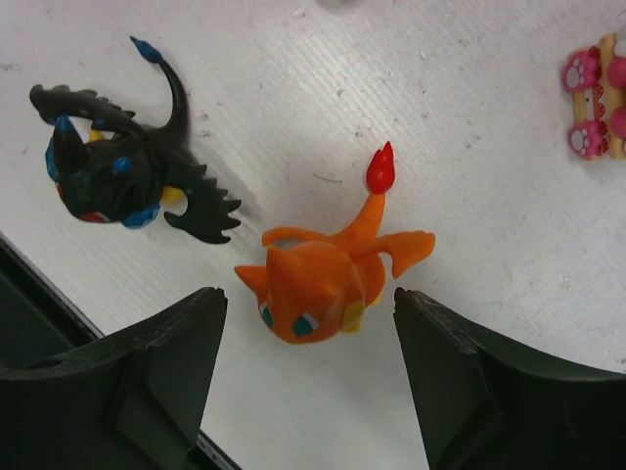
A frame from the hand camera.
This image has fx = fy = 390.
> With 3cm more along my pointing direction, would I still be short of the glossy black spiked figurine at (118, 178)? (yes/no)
No.
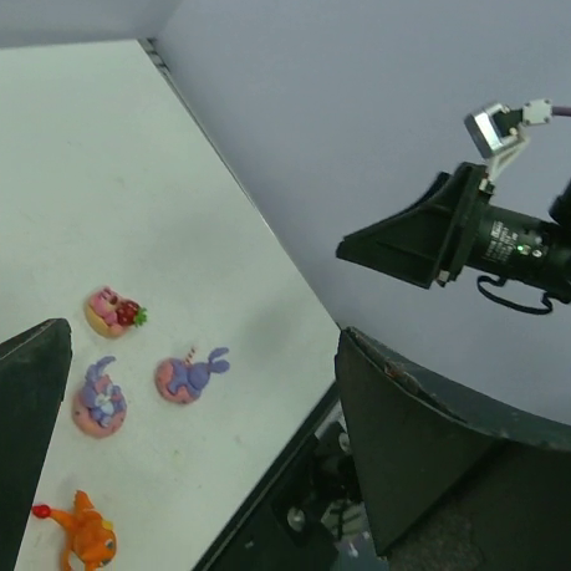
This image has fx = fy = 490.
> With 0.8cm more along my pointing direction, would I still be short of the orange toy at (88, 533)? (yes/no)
Yes.
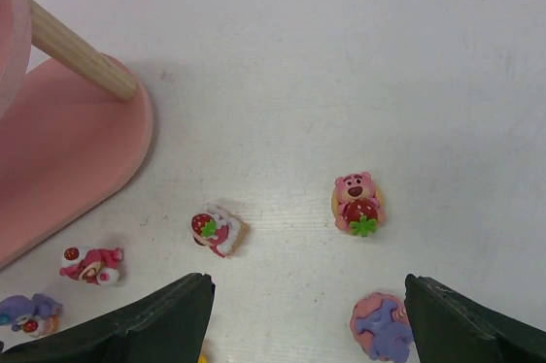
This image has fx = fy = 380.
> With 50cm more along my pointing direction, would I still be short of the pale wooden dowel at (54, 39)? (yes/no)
No.
